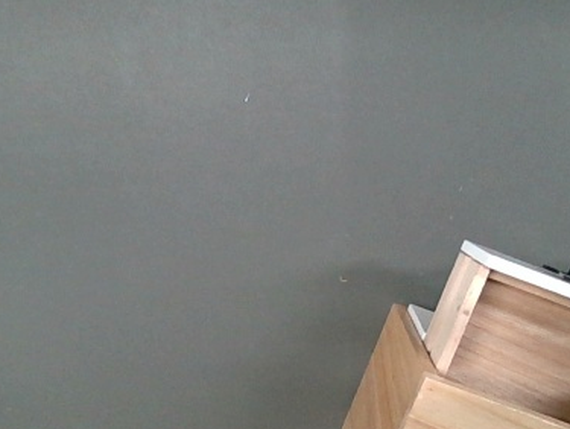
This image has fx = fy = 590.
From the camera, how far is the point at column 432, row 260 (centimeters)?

59.1 centimeters

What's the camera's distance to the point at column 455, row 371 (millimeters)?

462 millimeters

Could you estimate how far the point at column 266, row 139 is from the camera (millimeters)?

592 millimeters

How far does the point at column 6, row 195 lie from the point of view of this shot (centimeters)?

61.8 centimeters

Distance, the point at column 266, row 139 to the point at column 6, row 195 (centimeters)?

27.9 centimeters

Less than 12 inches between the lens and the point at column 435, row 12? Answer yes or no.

No

